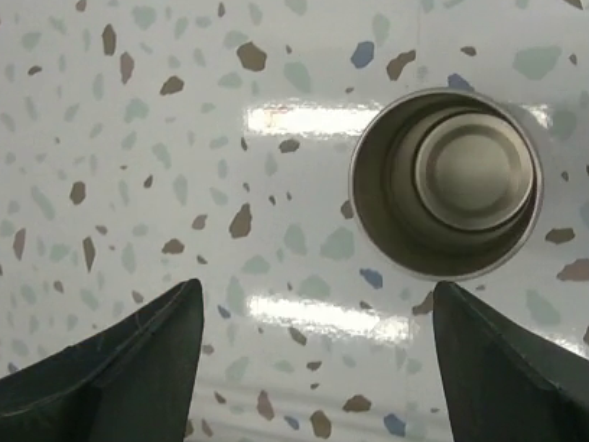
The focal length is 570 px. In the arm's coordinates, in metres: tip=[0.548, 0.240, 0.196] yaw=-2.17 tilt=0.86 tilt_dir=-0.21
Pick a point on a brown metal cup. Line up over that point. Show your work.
Brown metal cup: at (443, 181)
Where the gripper would land: (418, 245)
Error right in the image ≈ 0.003 m
Error up in the image ≈ 0.027 m
Image right, in the arm's axes = (cos(yaw), sin(yaw)) = (cos(-2.17), sin(-2.17)) = (-0.564, -0.826)
Image up, in the arm's axes = (-sin(yaw), cos(yaw)) = (0.826, -0.564)
Move = error right × image right + error up × image up = 0.003 × (-0.564, -0.826) + 0.027 × (0.826, -0.564) = (0.021, -0.018) m
Target = tip + move = (0.548, 0.240) + (0.021, -0.018) = (0.569, 0.222) m
Length of the move = √(0.021² + (-0.018)²) = 0.028 m
Lined up already (within 0.02 m)? 0.028 ≥ 0.02, so no
